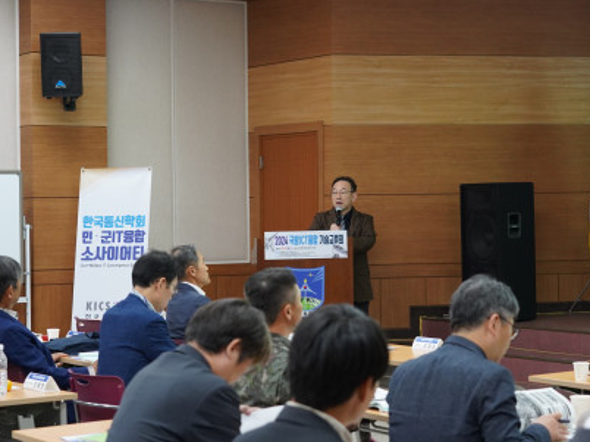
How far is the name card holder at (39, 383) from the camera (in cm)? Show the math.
Opposite edges: (23, 383), (59, 388)
Physical size: about 17.7 cm
Size in the image = sqrt((59 - 23)^2 + (388 - 383)^2) = 36 px
Focal length: about 1140 px
Depth = focal length * physical size / size in the image = 1140 * 17.7 / 36 = 560.5 cm
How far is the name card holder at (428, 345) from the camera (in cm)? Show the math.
Opposite edges: (411, 350), (442, 339)
Physical size: about 18.4 cm
Size in the image = sqrt((442 - 411)^2 + (350 - 339)^2) = 33 px
Depth = focal length * physical size / size in the image = 1140 * 18.4 / 33 = 635.6 cm
